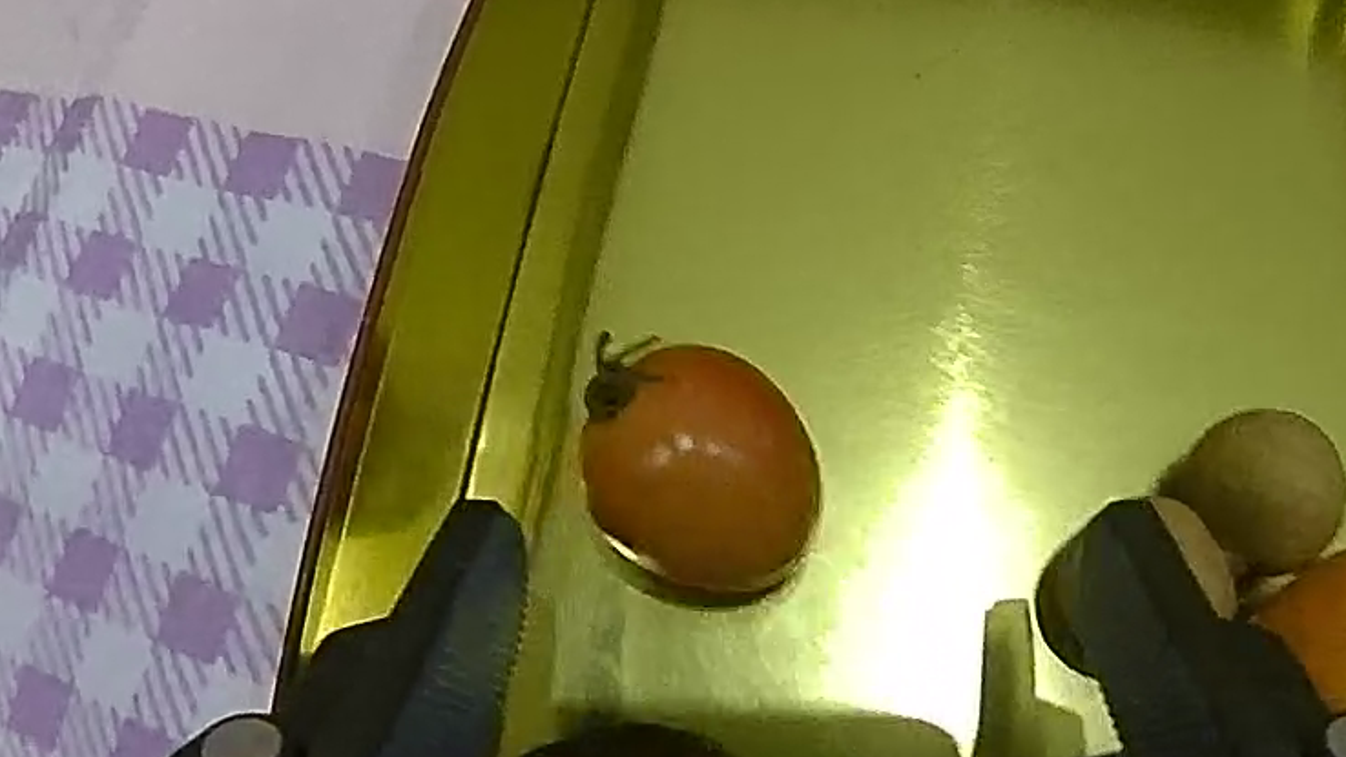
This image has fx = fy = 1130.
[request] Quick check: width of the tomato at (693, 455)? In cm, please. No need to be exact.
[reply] 3
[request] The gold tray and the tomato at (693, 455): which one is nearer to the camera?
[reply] tomato
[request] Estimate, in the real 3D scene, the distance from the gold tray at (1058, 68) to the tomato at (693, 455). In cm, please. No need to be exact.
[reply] 10
